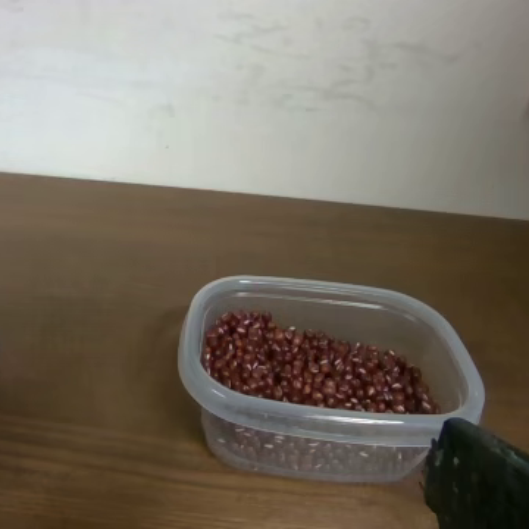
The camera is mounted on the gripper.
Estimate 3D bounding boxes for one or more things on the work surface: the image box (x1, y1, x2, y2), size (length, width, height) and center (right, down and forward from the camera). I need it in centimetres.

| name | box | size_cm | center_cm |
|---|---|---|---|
| clear plastic container | [178, 276, 485, 482] | [15.8, 11.5, 7.6] | [2.8, 7.6, 29.5] |

